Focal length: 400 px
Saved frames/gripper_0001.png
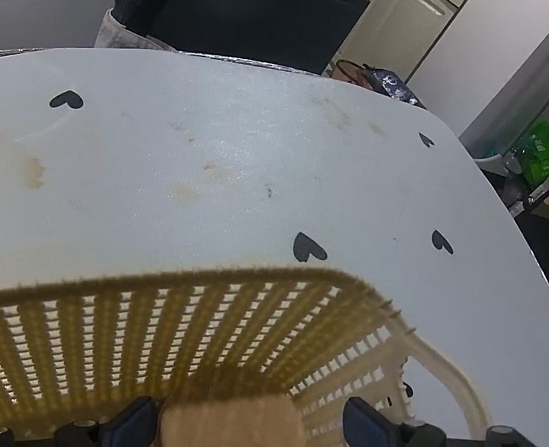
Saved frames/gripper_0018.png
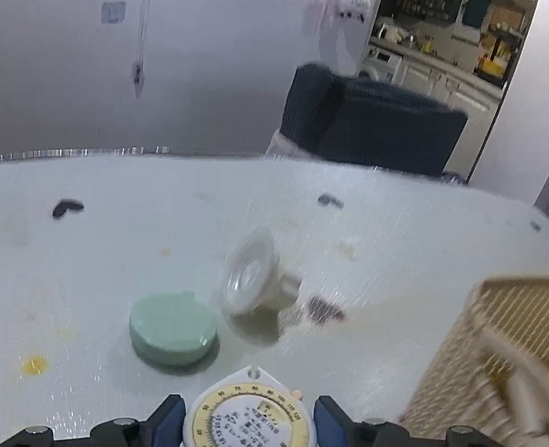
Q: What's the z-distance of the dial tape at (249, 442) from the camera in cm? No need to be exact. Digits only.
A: 12
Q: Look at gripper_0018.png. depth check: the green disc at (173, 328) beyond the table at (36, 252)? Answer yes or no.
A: no
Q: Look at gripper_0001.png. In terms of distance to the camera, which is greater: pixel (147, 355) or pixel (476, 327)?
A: pixel (476, 327)
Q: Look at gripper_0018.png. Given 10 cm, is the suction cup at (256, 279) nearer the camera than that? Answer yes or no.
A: no
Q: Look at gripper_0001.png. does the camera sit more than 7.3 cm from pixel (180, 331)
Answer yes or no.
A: yes
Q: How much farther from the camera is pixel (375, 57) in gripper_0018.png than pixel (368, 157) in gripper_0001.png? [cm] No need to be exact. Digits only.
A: 230
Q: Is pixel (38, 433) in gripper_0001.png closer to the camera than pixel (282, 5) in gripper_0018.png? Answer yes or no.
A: yes
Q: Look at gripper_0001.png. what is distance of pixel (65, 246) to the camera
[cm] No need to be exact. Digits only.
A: 21
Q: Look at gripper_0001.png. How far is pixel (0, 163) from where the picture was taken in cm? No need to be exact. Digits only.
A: 23
